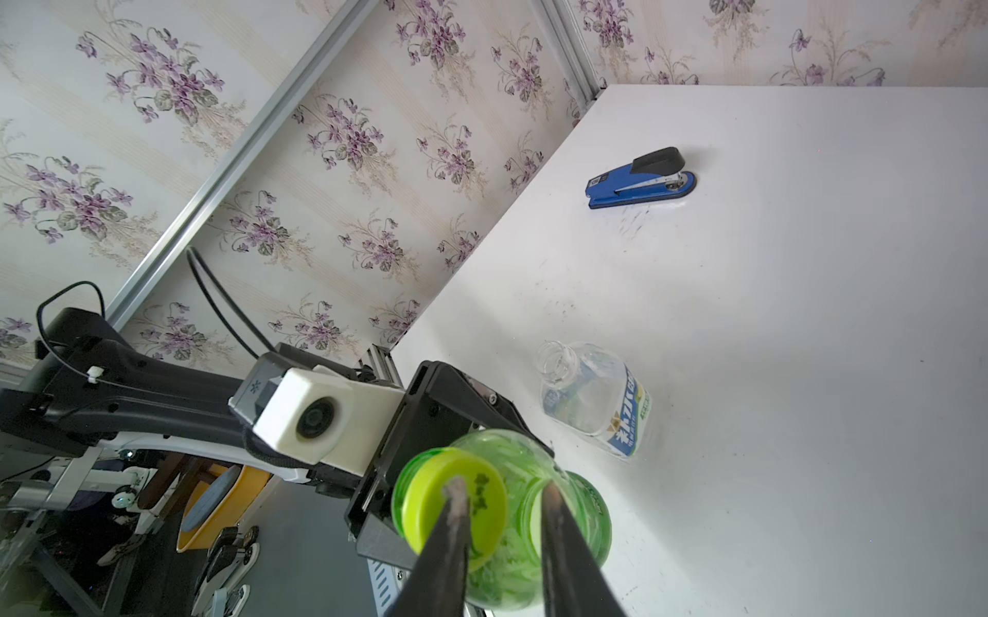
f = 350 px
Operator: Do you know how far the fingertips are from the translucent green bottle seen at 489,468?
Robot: 0.013 metres
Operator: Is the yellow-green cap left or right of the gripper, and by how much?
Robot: 0.014 metres to the left
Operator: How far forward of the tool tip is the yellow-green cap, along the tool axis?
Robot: 0.008 metres
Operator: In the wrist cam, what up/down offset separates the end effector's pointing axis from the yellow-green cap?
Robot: 0.005 metres up
